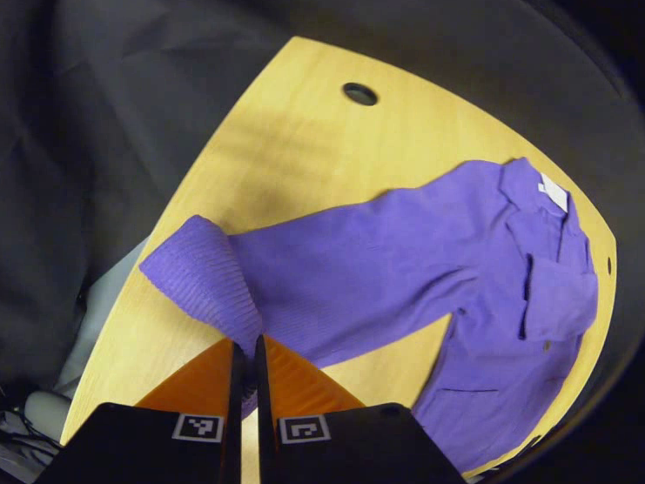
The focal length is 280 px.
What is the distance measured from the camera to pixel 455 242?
30.5 centimetres

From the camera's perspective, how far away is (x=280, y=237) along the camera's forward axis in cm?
26.0

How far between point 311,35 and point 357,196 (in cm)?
40.7

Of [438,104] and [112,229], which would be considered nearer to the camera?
[438,104]

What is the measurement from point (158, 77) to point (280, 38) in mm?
300

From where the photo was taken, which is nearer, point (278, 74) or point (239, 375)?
point (239, 375)

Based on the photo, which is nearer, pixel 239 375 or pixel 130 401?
pixel 239 375

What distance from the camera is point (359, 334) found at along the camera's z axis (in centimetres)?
24.9

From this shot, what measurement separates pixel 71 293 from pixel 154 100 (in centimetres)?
66.7

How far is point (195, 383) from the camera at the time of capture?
85mm

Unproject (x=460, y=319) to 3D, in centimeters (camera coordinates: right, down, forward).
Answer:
(15.9, 9.6, 27.6)

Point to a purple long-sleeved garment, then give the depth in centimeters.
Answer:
(387, 258), 28.4 centimeters

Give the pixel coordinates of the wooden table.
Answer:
[300,137]

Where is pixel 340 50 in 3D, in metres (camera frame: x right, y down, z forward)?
(0.067, -0.413, 0.424)

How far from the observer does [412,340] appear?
10.35 inches

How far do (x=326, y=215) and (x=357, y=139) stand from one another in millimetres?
141

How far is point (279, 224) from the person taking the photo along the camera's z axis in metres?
0.267

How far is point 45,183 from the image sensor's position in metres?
0.356

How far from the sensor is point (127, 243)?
848mm

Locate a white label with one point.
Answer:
(553,191)
